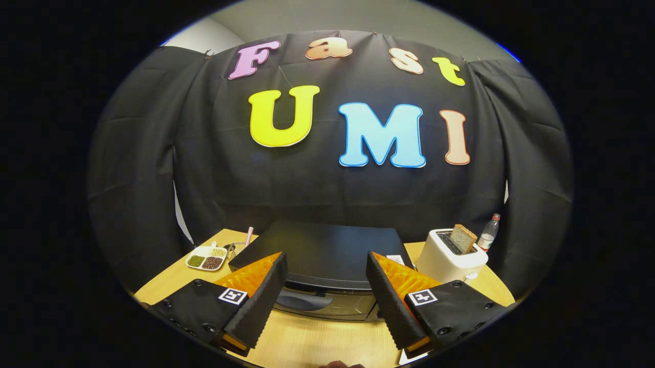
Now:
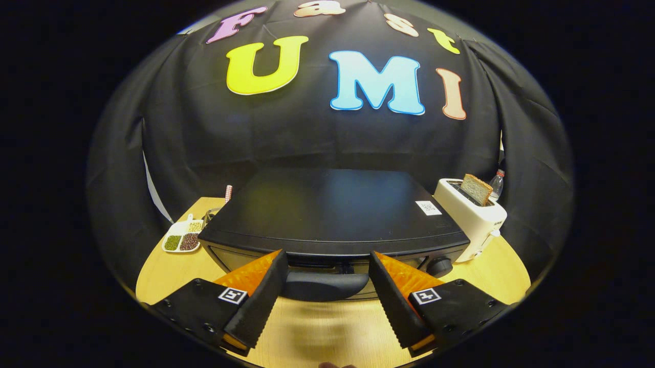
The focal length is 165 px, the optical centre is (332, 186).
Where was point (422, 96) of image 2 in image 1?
[424, 147]
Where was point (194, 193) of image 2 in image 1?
[218, 224]
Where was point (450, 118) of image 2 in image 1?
[452, 165]
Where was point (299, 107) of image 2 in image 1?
[312, 163]
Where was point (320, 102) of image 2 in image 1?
[330, 158]
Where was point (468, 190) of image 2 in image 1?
[455, 239]
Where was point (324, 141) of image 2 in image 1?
[333, 194]
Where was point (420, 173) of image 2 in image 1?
[419, 223]
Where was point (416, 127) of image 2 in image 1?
[418, 178]
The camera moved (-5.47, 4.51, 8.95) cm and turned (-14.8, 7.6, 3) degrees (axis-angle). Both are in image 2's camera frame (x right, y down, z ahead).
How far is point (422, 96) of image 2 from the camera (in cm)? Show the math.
In image 1: (424, 147)
Lens distortion: too large to triangulate
Depth by eye ≈ 46.3 cm
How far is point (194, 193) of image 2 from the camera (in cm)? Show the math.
In image 1: (218, 224)
Lens distortion: too large to triangulate
Depth by eye ≈ 51.5 cm
